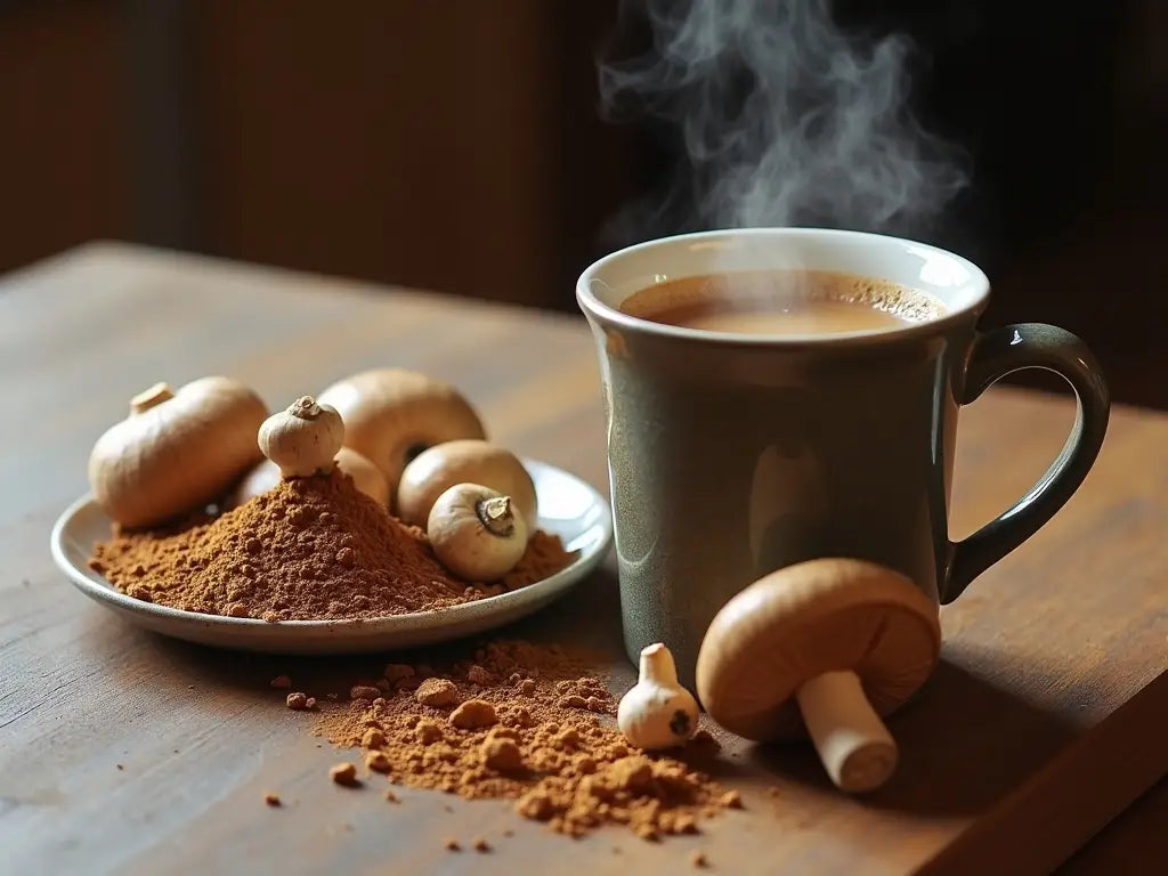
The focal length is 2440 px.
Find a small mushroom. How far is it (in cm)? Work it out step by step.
Location: (821, 662)
Endpoints: (697, 678), (938, 647)
Size in the image = sqrt((938 - 697)^2 + (678 - 647)^2) = 243 px
True size: about 5.5 cm
Depth = focal length * true size / size in the image = 2440 * 5.5 / 243 = 55.2 cm
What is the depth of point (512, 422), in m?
0.805
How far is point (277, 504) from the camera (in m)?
0.620
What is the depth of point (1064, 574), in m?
0.674
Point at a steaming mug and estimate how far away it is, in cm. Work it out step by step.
Location: (805, 429)
Endpoints: (609, 461), (1104, 382)
Size in the image = sqrt((1104 - 609)^2 + (461 - 382)^2) = 501 px
True size: about 11.9 cm
Depth = focal length * true size / size in the image = 2440 * 11.9 / 501 = 58.0 cm
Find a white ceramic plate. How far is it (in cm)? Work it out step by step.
Location: (350, 638)
Endpoints: (89, 595), (598, 564)
Size in the image = sqrt((598 - 89)^2 + (595 - 564)^2) = 510 px
True size: about 12.8 cm
Depth = focal length * true size / size in the image = 2440 * 12.8 / 510 = 61.2 cm
